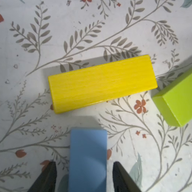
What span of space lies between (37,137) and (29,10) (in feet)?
0.36

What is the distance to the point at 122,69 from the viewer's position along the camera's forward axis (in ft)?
0.35

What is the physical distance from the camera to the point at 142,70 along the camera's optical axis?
0.11 m

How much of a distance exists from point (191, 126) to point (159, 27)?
99 mm

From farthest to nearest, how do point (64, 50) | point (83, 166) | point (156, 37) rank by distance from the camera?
point (156, 37), point (64, 50), point (83, 166)

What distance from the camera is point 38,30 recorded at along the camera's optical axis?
11.0 cm

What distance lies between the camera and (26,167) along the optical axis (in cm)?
9.5

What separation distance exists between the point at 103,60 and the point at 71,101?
0.05 meters

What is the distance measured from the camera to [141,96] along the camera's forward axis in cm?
12.4

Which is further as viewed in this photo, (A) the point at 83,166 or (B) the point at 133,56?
(B) the point at 133,56

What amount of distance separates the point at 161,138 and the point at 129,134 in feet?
0.10

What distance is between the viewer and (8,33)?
0.340 feet

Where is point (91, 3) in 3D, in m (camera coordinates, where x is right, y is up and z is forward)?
(-0.005, 0.086, 0.124)

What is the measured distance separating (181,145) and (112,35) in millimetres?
120

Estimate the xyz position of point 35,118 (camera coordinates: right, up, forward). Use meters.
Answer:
(-0.052, -0.018, 0.101)

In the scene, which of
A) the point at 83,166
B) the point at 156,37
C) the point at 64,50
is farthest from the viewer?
the point at 156,37

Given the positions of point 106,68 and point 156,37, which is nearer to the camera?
point 106,68

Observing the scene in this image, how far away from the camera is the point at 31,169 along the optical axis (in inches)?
3.77

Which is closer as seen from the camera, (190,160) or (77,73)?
(77,73)

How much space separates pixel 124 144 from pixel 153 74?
6.4 cm

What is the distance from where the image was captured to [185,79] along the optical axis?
0.12 m

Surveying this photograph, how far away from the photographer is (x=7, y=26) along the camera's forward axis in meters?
0.10

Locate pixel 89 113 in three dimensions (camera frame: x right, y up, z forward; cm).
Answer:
(-0.6, -1.4, 11.1)
